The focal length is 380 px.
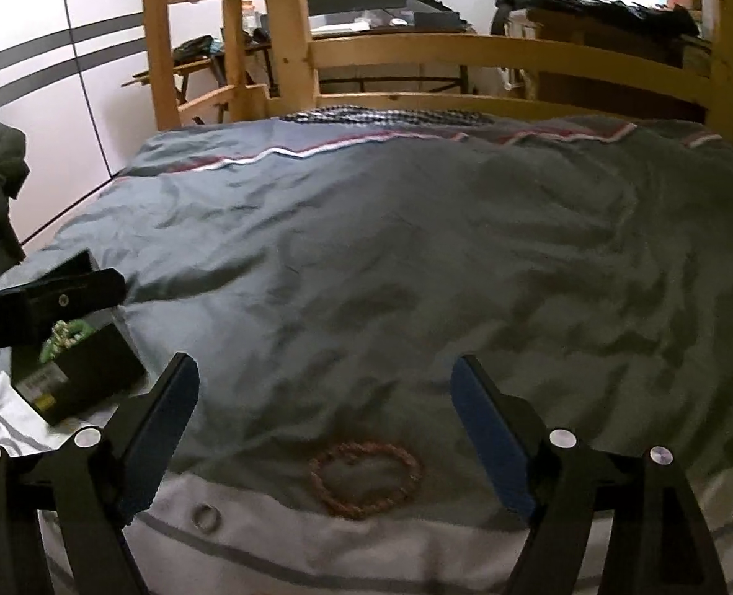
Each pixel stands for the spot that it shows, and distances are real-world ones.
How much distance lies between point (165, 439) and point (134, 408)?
0.038ft

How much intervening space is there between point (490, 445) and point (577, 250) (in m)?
0.334

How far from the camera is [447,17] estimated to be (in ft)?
4.025

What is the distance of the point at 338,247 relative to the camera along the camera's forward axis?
394 millimetres

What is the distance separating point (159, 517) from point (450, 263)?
0.334 meters

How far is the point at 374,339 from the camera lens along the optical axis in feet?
1.048

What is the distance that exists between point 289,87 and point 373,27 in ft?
3.275

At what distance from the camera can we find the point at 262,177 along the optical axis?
1.731 ft

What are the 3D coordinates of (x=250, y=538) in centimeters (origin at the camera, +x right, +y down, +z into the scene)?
(-6.9, 15.7, 20.3)

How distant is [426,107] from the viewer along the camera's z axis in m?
0.783

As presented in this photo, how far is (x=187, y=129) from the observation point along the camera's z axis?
660 mm

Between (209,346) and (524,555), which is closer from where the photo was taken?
(524,555)

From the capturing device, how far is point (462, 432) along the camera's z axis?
24.4 centimetres

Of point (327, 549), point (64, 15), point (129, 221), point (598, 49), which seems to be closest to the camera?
point (327, 549)

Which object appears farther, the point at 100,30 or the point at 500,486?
the point at 100,30

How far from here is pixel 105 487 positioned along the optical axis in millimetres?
59

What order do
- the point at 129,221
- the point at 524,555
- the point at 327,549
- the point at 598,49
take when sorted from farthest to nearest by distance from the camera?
1. the point at 598,49
2. the point at 129,221
3. the point at 327,549
4. the point at 524,555

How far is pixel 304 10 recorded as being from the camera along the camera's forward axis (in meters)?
0.705

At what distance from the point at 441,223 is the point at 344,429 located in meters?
0.251

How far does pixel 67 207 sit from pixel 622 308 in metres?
2.463

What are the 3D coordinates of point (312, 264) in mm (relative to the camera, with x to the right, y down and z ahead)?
(-54, -33, 378)

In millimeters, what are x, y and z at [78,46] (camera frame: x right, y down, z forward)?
(-1667, -1450, 1395)

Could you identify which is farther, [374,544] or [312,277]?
[312,277]
